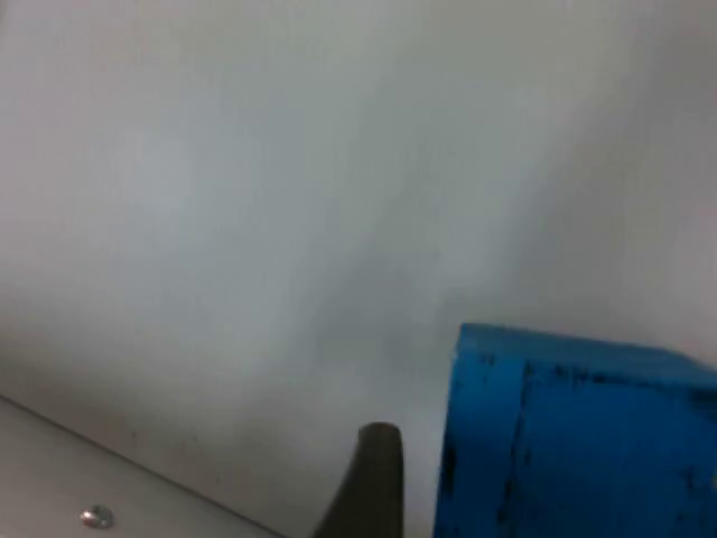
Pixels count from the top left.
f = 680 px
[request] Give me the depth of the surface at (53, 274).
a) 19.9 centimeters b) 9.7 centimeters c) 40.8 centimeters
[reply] a) 19.9 centimeters
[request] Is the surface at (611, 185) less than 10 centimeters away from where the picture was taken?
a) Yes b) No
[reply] b) No
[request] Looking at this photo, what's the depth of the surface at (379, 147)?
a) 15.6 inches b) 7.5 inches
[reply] b) 7.5 inches
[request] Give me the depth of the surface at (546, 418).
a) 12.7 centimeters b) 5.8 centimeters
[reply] a) 12.7 centimeters
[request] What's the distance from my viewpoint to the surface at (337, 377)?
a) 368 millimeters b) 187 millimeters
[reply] b) 187 millimeters
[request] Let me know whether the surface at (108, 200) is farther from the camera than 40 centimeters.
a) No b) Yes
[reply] a) No
